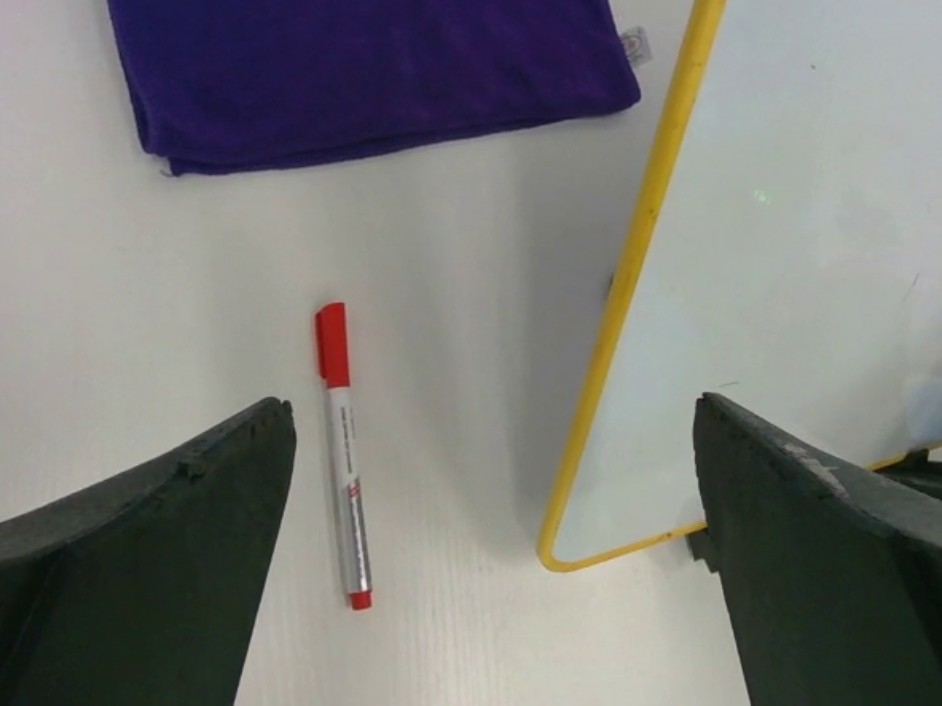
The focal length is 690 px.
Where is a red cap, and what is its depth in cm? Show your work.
Pixel: (332, 330)
Edge pixels: (329, 305), (335, 386)
Apparent span = √((335 − 329)² + (386 − 305)²) = 81 px
Actual span ≈ 4.0 cm
Distance = focal length × actual span ÷ apparent span = 690 × 4.0 ÷ 81 = 34.1 cm
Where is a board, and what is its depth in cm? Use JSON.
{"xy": [899, 207], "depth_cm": 25.4}
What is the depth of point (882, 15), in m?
0.196
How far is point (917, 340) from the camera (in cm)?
32.8
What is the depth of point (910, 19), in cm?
20.1
